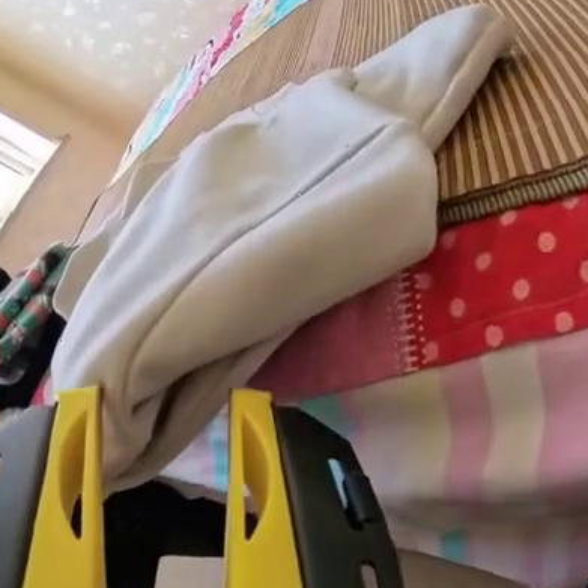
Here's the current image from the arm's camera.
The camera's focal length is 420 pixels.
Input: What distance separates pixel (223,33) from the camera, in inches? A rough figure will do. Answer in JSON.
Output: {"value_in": 63}
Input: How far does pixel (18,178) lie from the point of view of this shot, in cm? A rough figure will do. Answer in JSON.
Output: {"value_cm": 204}
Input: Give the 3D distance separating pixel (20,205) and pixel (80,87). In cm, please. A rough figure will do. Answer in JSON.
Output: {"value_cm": 77}
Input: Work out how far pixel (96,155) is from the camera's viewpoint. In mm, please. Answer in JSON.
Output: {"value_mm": 2172}
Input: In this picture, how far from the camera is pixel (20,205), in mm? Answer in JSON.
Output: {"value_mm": 1837}
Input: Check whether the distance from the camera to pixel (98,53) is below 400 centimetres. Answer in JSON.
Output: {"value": true}
